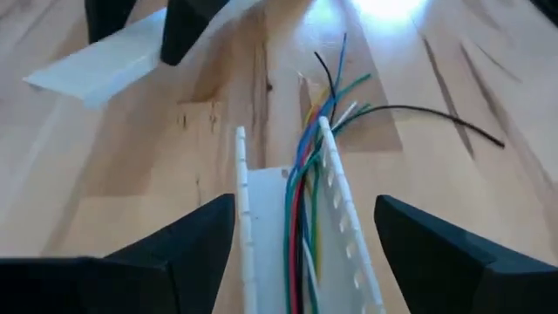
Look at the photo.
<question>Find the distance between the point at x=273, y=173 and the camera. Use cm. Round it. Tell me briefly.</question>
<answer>Along the camera's viewing axis, the point at x=273, y=173 is 19 centimeters out.</answer>
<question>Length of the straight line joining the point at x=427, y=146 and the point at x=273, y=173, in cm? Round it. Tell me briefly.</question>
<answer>From the point at x=427, y=146 to the point at x=273, y=173 it is 11 centimeters.</answer>
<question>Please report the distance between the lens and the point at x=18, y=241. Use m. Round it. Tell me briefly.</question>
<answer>The distance between the lens and the point at x=18, y=241 is 0.17 meters.</answer>
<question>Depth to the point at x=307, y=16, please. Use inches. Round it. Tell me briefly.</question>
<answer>In camera coordinates, the point at x=307, y=16 has a depth of 12 inches.</answer>
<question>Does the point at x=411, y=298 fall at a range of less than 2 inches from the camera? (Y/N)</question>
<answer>N</answer>
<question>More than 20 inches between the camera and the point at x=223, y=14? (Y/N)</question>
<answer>N</answer>
